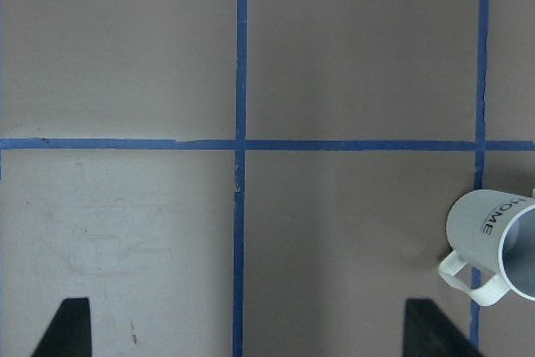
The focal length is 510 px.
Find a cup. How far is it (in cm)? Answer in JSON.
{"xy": [500, 232], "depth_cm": 42.5}
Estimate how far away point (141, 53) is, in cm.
50.5
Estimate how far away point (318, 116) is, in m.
0.511
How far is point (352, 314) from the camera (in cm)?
51.7
